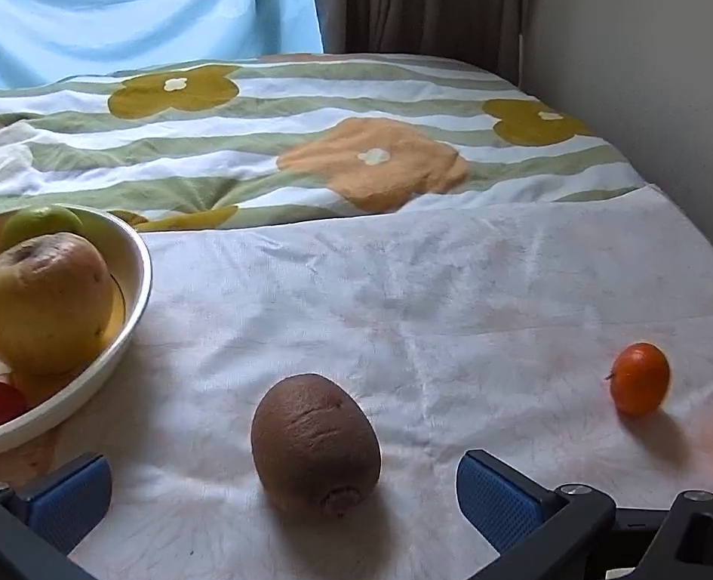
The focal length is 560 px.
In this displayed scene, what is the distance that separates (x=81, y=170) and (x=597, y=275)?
0.799 meters

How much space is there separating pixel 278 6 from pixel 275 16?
0.035m

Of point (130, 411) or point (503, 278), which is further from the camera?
point (503, 278)

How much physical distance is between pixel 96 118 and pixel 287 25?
777 mm

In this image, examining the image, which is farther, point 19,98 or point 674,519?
point 19,98

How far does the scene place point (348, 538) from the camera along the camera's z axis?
213 millimetres

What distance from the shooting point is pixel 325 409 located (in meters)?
0.222

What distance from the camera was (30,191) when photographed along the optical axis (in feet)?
2.592

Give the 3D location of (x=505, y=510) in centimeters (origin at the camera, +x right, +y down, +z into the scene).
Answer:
(3.3, 4.7, 11.2)

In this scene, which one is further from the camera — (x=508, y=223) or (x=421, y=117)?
(x=421, y=117)

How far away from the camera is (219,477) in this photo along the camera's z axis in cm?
23.0

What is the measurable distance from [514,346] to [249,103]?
0.857 metres

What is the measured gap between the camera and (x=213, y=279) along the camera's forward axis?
33.3 cm

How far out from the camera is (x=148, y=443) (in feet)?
0.786

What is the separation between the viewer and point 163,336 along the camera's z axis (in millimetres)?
293

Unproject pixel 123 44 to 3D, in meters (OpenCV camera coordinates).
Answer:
(-0.636, -0.713, 1.391)

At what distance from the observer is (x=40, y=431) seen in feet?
0.715

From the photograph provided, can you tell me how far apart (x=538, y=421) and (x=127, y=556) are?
20.1 cm

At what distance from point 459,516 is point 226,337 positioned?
0.500ft

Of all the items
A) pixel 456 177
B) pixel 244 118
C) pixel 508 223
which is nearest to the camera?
pixel 508 223

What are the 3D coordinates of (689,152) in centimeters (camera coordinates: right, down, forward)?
(65.0, -27.1, 92.9)

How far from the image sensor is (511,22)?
1393 millimetres

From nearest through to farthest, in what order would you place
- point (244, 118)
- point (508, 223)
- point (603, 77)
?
point (508, 223)
point (244, 118)
point (603, 77)
